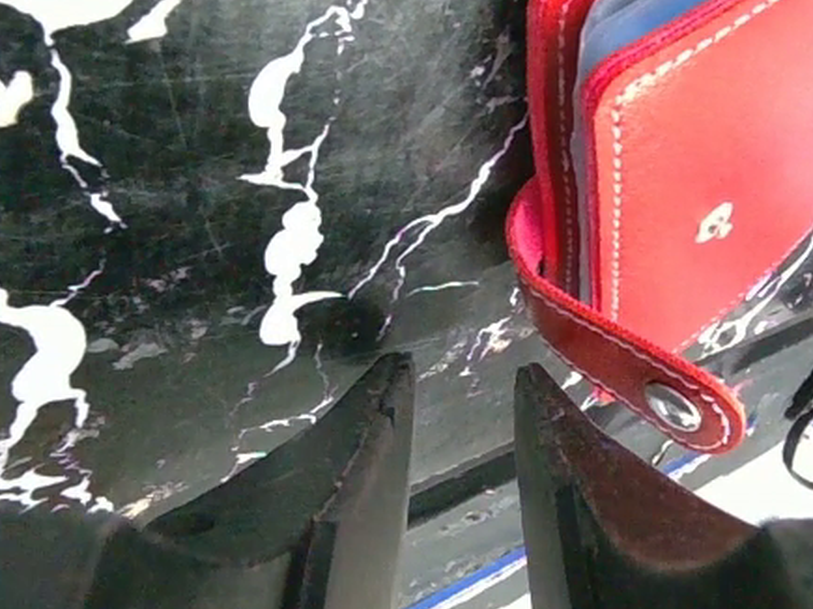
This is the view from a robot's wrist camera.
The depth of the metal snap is 12.2 cm.
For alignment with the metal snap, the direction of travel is right.
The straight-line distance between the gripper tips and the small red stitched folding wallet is 7.0 cm.
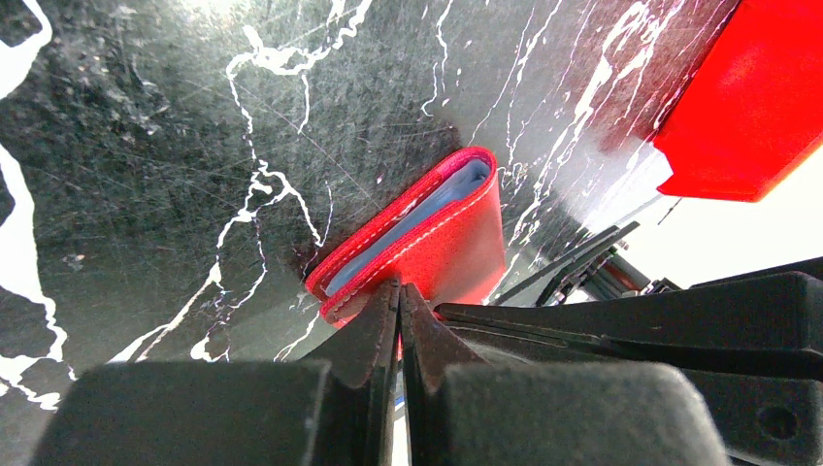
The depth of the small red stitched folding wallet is 14.0 cm.
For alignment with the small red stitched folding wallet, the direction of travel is right.
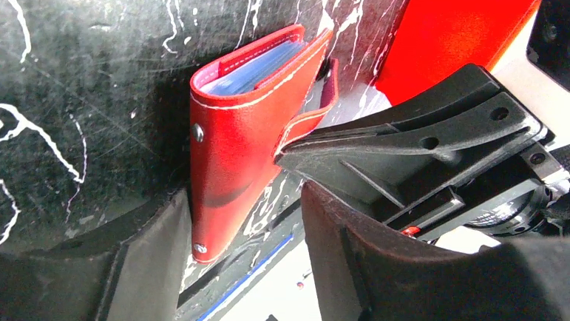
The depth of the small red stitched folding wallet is 10.8 cm.
